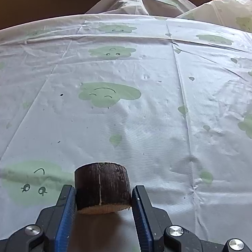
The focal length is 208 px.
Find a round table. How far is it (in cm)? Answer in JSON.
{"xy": [171, 103], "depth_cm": 20.6}
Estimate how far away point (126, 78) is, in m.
0.243
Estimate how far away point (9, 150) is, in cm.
18.6
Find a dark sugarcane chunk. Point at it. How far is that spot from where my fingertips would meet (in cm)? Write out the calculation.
Where the fingertips would meet: at (104, 194), depth ≈ 12.9 cm
Dark sugarcane chunk: at (102, 192), depth ≈ 11.5 cm
Forward = object depth - fingertip depth = 11.5 - 12.9 = -1.4 cm
Right of the fingertips ≈ -0.1 cm
Down from the fingertips ≈ -0.5 cm
Straight-line distance = √(forward² + right² + down²) = √((-1.4)² + (-0.1)² + (-0.5)²) = 1.5 cm
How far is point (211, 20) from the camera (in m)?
0.447
